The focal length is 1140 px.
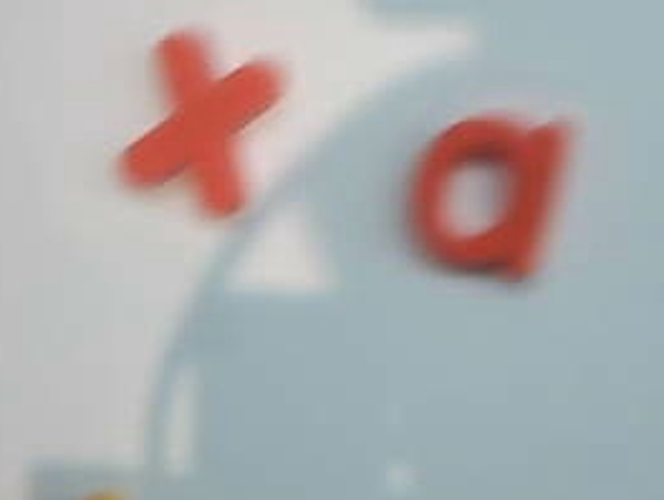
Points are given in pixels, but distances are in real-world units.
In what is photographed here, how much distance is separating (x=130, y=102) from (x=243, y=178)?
0.022 meters

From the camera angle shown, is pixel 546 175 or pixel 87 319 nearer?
pixel 546 175

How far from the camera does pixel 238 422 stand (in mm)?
184

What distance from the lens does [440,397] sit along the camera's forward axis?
0.175 metres

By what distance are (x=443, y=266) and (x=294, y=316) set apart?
0.025 meters

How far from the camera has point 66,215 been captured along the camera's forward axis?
18.8 centimetres

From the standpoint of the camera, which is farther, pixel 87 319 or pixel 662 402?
pixel 87 319

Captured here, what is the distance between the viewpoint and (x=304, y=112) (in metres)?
0.176

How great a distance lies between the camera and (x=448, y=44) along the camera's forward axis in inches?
6.66

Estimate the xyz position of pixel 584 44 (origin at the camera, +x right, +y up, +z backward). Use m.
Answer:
(0.036, 0.030, -0.164)

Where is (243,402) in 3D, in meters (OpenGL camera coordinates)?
(-0.014, -0.024, -0.184)

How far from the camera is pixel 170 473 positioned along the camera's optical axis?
0.617 ft

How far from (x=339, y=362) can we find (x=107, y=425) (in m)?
0.041

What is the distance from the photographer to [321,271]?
17.8 centimetres

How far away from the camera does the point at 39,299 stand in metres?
0.191

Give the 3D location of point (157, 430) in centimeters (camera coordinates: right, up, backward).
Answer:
(-2.8, -2.9, -18.8)

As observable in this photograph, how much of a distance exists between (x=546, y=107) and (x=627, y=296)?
0.030 m

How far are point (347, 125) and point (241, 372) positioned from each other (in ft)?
0.140

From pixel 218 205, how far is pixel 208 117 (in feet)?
0.044

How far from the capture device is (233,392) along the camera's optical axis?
0.184m
